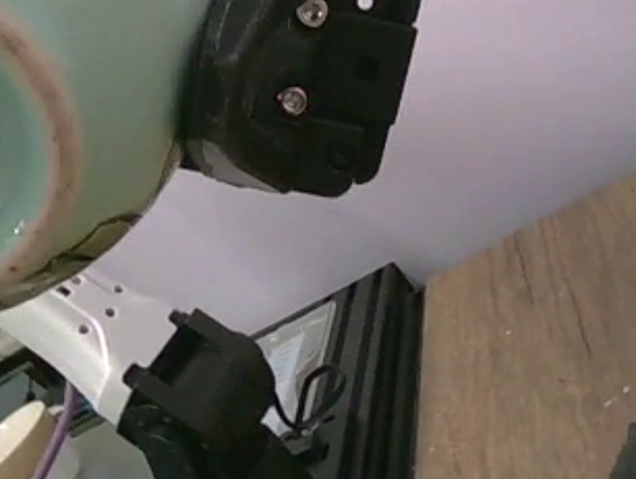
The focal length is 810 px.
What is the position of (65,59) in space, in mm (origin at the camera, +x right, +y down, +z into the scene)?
(-34, -25, 107)

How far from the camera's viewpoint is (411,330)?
2.179 feet

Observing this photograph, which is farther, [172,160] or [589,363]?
[589,363]

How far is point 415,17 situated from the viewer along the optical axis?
0.687ft

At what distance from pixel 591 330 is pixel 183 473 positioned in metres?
0.256

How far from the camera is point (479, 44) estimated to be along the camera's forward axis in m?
0.669

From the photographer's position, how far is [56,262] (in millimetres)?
120

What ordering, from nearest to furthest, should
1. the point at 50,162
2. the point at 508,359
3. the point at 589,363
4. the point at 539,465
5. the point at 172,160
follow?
the point at 50,162, the point at 172,160, the point at 539,465, the point at 589,363, the point at 508,359

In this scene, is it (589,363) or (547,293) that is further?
(547,293)

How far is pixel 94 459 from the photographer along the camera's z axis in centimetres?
83.2

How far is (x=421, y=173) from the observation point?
28.84 inches

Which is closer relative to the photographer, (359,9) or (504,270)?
(359,9)

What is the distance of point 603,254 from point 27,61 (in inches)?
20.32

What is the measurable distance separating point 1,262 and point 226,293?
722 millimetres

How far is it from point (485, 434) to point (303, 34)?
353 mm

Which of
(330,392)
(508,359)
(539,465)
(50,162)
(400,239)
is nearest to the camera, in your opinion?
(50,162)

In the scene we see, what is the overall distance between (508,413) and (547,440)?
0.040 m

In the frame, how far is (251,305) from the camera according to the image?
0.833 meters

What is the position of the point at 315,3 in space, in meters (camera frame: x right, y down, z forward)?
(-0.001, -0.055, 0.185)

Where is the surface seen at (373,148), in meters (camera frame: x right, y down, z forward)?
(0.014, -0.024, 0.214)

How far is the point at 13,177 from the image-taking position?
108 mm

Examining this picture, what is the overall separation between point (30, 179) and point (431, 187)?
2.121ft

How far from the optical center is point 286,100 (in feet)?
0.629
